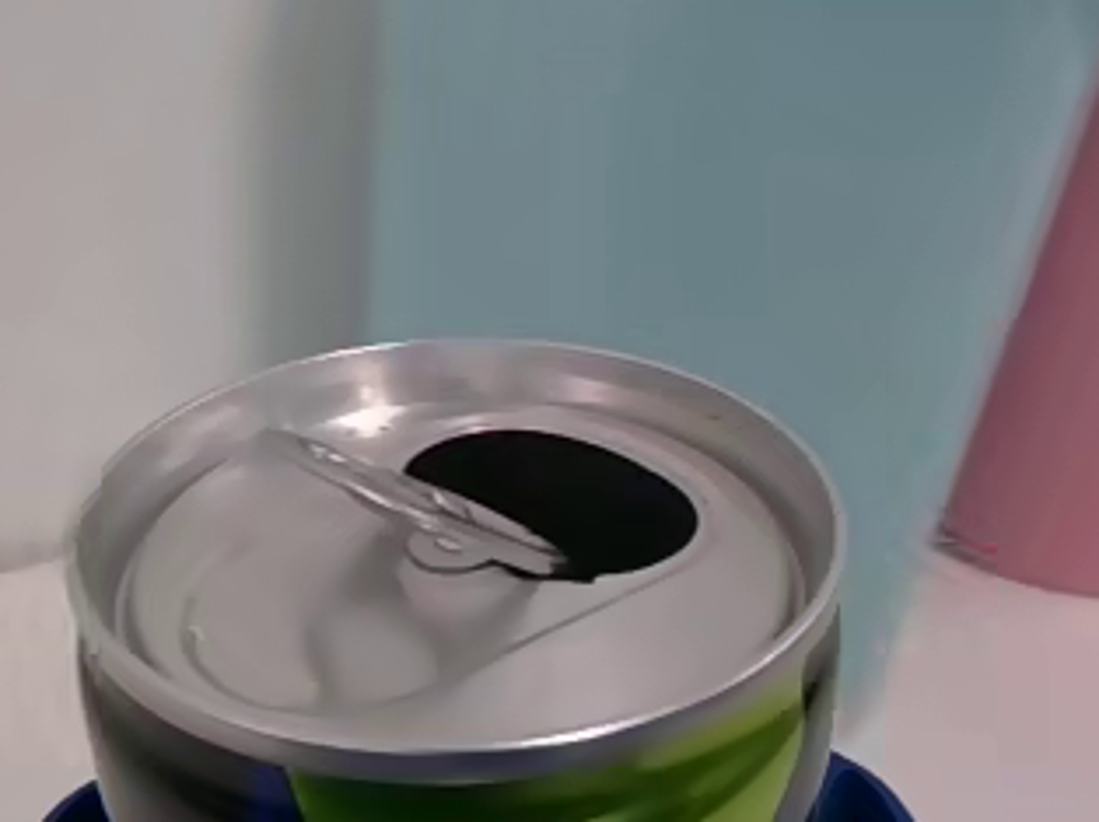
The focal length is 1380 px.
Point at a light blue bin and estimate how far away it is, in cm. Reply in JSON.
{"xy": [817, 82], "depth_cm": 23.3}
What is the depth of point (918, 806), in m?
0.333
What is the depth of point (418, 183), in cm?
28.4
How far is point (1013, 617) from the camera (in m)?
0.399
